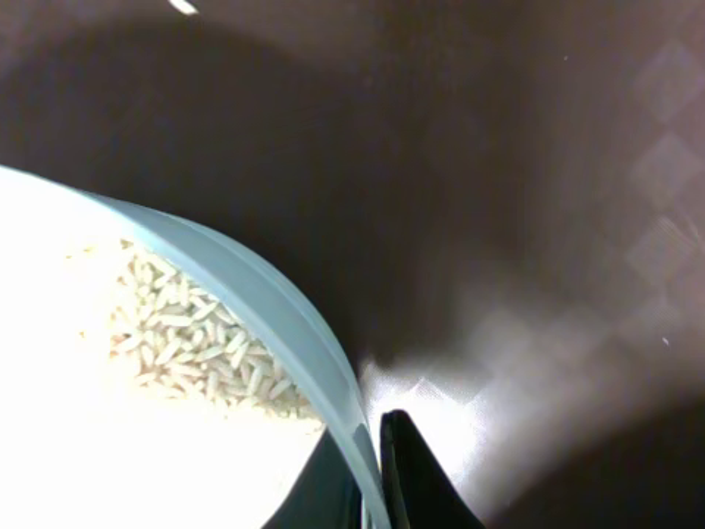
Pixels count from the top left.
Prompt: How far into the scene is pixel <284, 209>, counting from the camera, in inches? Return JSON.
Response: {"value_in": 4.0}

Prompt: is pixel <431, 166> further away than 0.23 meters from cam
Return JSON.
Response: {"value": false}

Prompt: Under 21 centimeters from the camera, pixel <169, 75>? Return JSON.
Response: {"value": true}

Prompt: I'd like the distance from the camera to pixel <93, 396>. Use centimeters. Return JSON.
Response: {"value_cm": 11.4}

